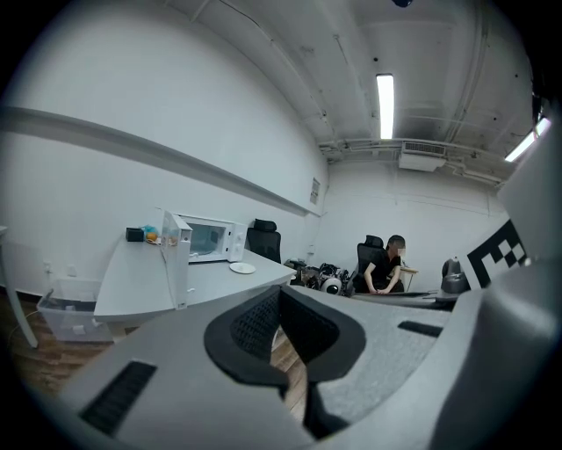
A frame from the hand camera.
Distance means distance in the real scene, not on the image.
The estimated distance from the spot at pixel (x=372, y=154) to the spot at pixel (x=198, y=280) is 400 centimetres.
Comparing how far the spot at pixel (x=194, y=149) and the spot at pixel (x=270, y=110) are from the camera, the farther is the spot at pixel (x=270, y=110).
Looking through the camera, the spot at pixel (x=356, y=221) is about 296 centimetres away.
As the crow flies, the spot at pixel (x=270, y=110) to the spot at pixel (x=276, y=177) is 100 centimetres.
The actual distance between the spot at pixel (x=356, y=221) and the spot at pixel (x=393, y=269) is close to 179 centimetres.
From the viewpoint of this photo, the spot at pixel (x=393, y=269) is 134 centimetres away.
